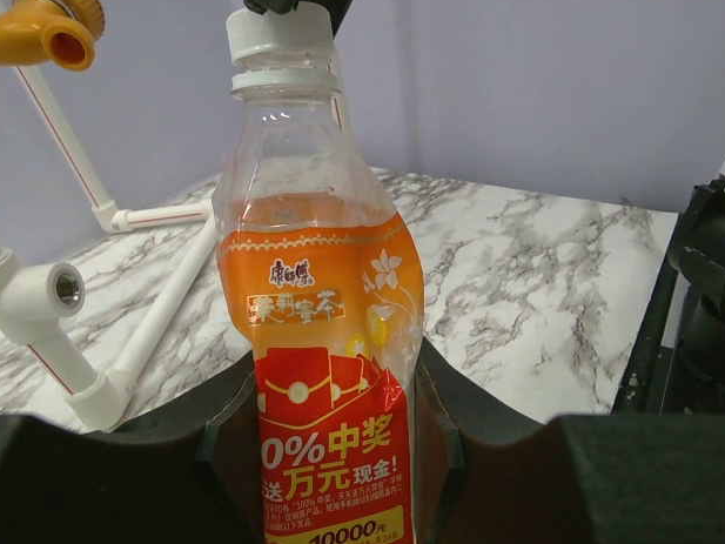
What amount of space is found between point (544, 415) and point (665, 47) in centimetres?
43.8

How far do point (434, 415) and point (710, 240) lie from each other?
0.293m

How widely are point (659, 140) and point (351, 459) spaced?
618 millimetres

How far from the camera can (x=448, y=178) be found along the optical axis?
29.93 inches

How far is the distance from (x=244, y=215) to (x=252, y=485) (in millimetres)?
59

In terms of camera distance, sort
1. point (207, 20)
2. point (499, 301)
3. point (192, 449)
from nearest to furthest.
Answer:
1. point (192, 449)
2. point (499, 301)
3. point (207, 20)

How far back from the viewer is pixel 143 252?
2.154ft

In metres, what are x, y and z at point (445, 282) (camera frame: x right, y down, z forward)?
(0.090, 0.012, 0.496)

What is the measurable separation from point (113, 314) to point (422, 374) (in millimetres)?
534

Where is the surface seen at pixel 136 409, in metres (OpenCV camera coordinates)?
(-0.203, 0.124, 0.412)

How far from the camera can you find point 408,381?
110 millimetres

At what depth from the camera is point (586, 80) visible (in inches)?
22.28

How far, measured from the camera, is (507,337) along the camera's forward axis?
0.417 metres

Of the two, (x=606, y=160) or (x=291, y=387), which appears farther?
(x=606, y=160)

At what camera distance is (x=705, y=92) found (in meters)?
0.505

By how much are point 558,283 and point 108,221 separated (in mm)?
635

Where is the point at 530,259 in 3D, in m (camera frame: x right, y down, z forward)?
(0.186, -0.014, 0.508)

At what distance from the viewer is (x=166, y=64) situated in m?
0.740

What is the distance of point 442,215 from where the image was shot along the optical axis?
0.615 meters

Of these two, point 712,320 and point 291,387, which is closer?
point 291,387

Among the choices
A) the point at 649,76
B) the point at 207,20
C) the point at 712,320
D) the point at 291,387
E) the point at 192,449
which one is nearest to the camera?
the point at 192,449

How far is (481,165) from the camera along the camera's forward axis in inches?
28.03

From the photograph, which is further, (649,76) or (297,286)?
(649,76)
